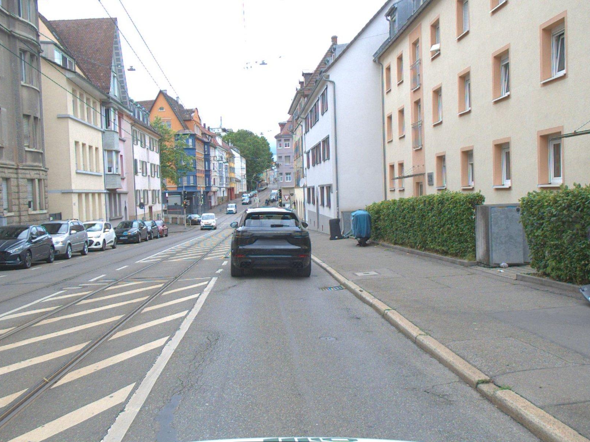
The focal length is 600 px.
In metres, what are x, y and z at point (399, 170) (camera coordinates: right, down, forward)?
(5.56, -2.55, 31.71)

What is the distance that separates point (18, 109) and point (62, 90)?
752 centimetres

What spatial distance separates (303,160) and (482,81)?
37.6 meters

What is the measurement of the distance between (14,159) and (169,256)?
11411 mm

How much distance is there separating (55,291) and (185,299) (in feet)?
13.0

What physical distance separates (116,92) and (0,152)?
24914 mm

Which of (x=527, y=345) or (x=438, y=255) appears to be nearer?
(x=527, y=345)

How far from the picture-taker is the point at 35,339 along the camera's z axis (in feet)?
25.7

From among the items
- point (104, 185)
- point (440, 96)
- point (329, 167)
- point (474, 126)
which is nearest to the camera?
point (474, 126)

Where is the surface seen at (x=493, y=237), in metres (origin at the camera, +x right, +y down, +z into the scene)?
(4.31, 0.33, 13.03)

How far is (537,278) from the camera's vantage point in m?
10.5

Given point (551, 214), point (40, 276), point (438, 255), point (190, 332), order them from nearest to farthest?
point (190, 332)
point (551, 214)
point (438, 255)
point (40, 276)

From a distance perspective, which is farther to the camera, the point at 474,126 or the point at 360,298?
the point at 474,126

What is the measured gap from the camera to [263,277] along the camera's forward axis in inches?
565

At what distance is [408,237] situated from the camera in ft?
64.5

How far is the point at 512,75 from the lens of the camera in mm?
17588

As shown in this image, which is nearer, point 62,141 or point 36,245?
point 36,245

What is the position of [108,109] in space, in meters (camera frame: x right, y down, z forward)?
(-14.91, -8.48, 47.20)

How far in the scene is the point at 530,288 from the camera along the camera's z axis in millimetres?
9951

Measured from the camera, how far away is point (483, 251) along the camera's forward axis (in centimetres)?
1354

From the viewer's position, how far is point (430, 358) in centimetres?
624

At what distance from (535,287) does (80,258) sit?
67.4ft

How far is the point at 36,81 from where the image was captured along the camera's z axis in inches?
1273
